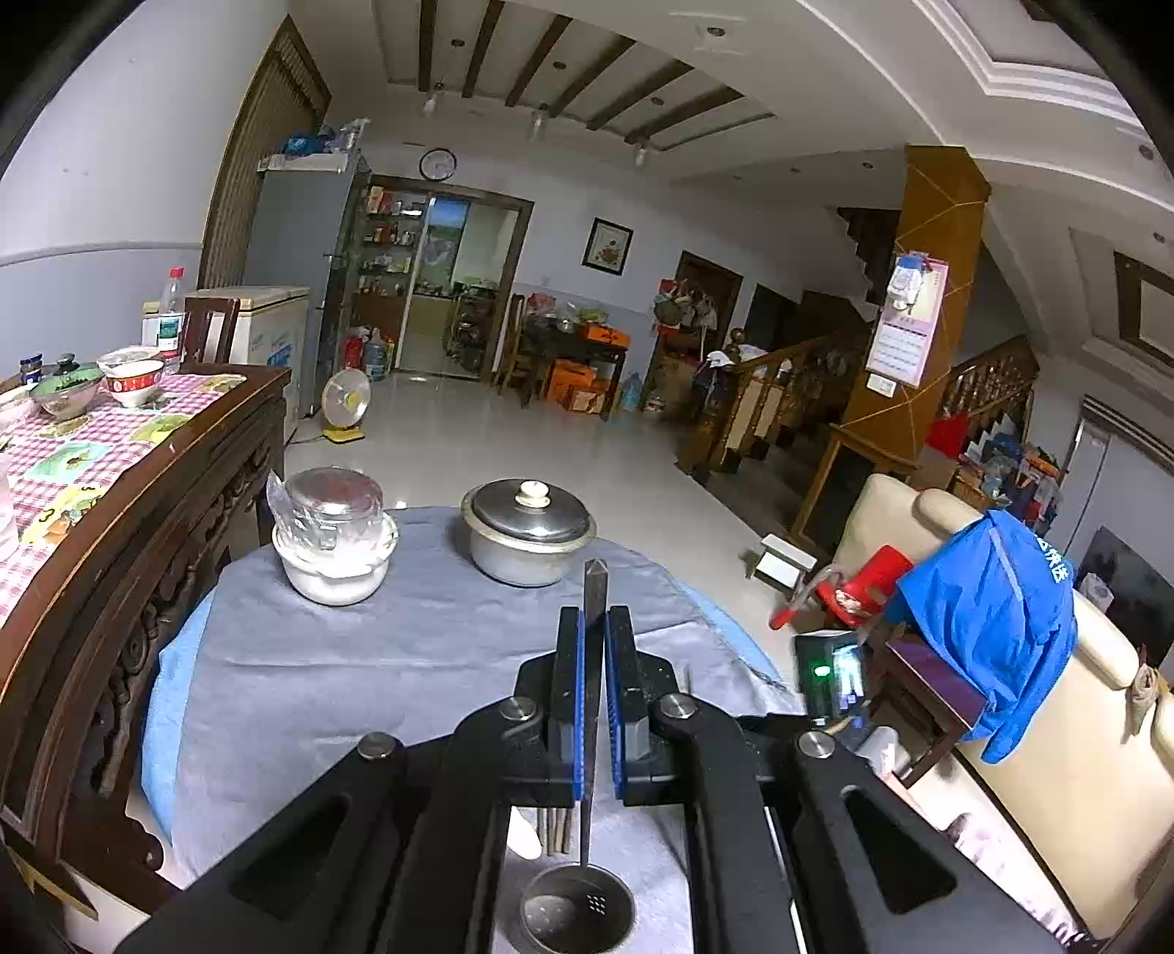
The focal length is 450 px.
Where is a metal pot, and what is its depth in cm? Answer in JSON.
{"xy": [527, 528], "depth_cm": 66.9}
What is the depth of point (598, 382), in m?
4.502
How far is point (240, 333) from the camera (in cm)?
119.0
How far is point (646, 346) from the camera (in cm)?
503.2
